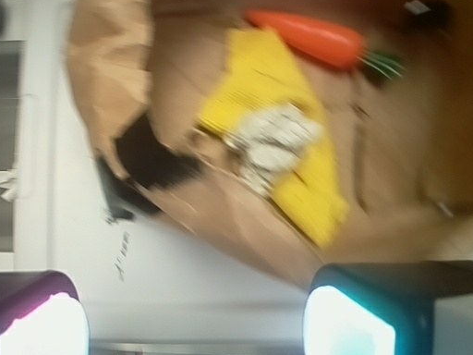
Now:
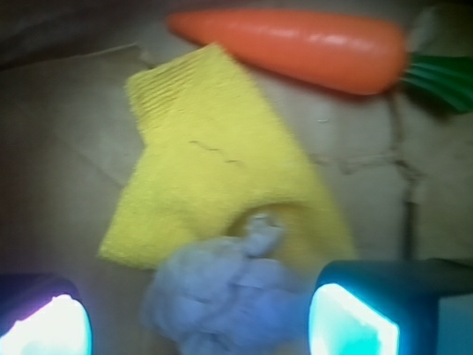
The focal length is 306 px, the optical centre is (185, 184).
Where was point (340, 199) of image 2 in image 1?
[322, 121]
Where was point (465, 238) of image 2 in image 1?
[388, 150]
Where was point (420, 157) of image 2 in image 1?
[366, 105]
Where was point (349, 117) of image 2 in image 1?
[330, 79]
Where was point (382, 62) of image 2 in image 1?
[349, 48]
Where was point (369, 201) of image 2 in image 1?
[337, 124]
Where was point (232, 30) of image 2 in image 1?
[277, 23]
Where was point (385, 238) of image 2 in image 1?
[344, 145]
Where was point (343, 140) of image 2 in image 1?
[326, 90]
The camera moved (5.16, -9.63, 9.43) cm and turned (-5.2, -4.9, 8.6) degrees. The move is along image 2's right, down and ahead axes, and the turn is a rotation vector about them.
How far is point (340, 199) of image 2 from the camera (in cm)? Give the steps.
In image 1: (322, 121)
Lens distortion: small
Without the rotation = (322, 121) rotated by (5.2, 4.9, -8.6) degrees = (345, 65)
Parallax in y = 65 - 199 = -134 px
Pixels from centre = 65 - 184 = -119 px
Depth = (focal length * move down - pixels from centre * move ahead) / parallax = (306 * (-9.63) - (-119) * 9.43) / (-134) = (-2946.78 - (-1122.17)) / (-134) = -1824.61 / (-134) = 13.6 cm
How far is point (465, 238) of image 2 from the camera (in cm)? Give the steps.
In image 1: (388, 150)
Lens distortion: too large to triangulate
Estimated depth ~ 12.3 cm
